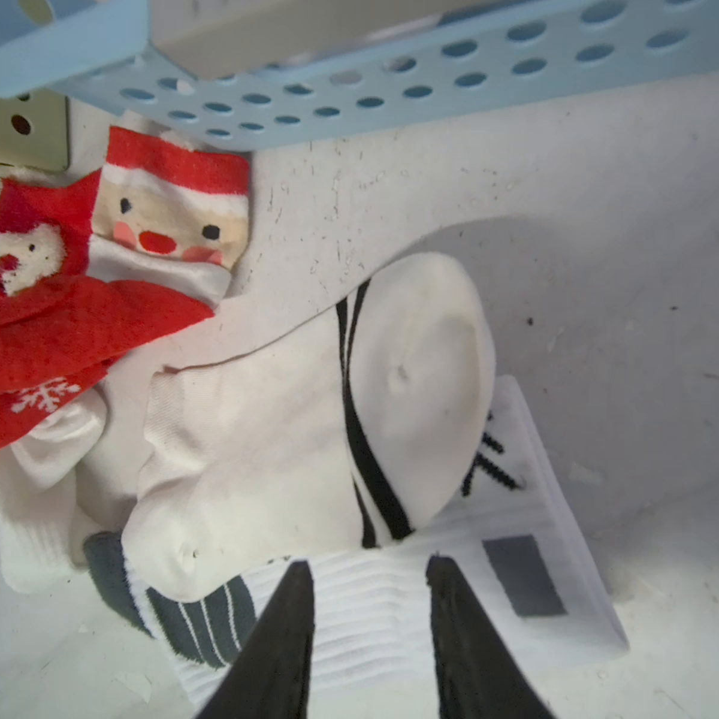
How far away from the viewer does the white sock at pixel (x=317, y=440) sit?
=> Looks like 140 mm.
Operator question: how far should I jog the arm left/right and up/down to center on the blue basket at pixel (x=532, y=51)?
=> Adjust 38 mm right and 105 mm up.
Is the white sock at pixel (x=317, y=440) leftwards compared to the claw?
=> yes
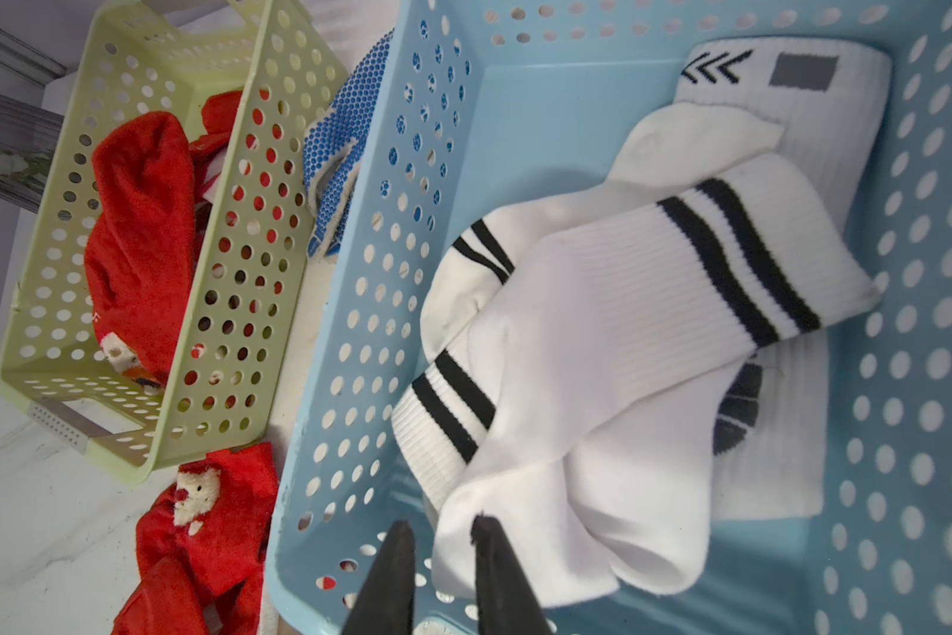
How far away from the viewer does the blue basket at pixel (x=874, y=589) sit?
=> Looks like 124 mm.
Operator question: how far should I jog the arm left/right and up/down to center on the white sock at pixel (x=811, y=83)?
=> Adjust 159 mm right and 94 mm up.
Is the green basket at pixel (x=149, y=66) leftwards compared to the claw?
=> yes
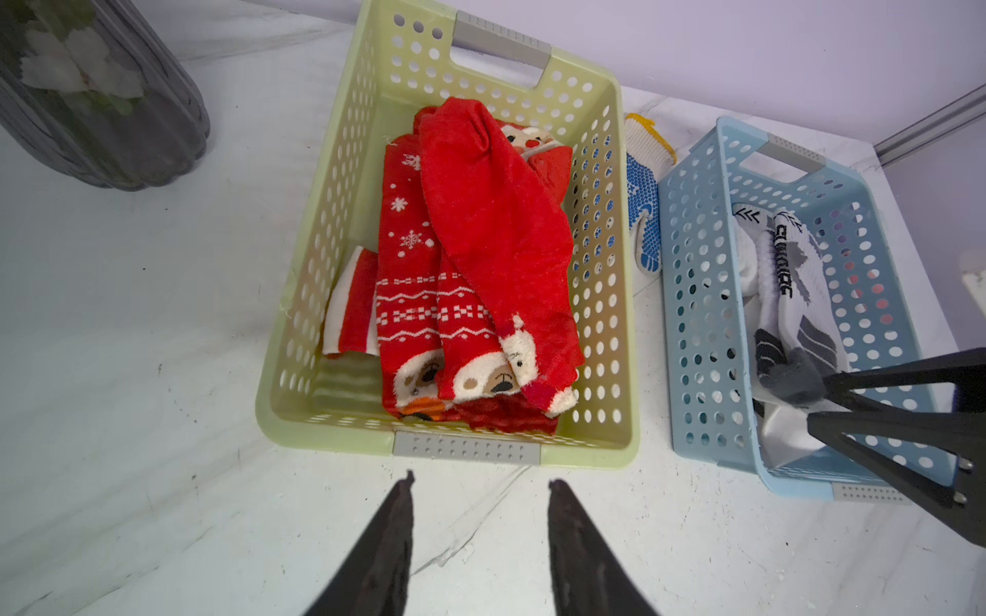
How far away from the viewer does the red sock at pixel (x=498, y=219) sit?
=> Looks like 239 mm.
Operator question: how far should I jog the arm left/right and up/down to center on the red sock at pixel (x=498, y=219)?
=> Adjust 9 mm right and 28 mm up.
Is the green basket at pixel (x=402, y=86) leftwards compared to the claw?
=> yes
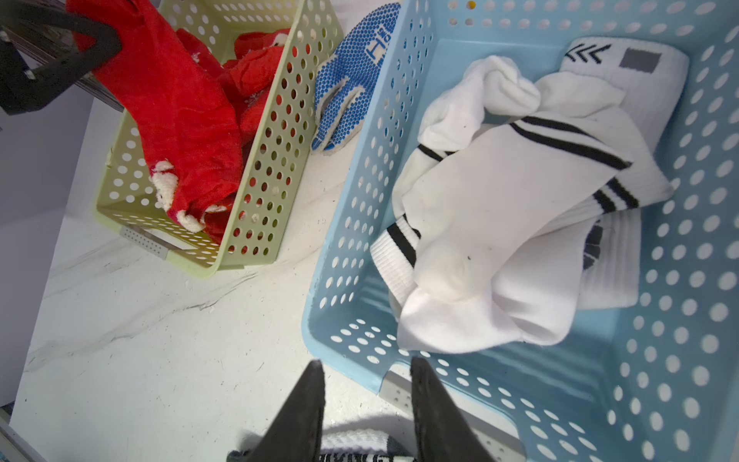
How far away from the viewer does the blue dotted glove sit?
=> Looks like 287 mm.
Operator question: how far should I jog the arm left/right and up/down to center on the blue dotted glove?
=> Adjust 19 mm left and 102 mm up.
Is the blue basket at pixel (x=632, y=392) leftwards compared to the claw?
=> no
